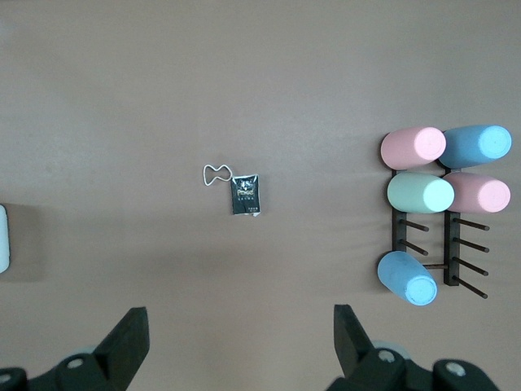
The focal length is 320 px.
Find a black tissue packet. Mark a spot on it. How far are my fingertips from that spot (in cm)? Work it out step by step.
Where the fingertips would meet: pixel (241, 311), depth ≈ 16.4 cm
Black tissue packet: pixel (245, 186), depth ≈ 59.8 cm
Forward = object depth - fingertip depth = 59.8 - 16.4 = 43.4 cm
Right of the fingertips ≈ -2.2 cm
Down from the fingertips ≈ -7.8 cm
Straight-line distance = sqrt(forward^2 + right^2 + down^2) = sqrt(43.4^2 + (-2.2)^2 + (-7.8)^2) = 44.2 cm
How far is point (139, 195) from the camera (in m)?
0.62
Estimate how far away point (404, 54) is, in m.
0.59
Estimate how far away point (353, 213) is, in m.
0.62
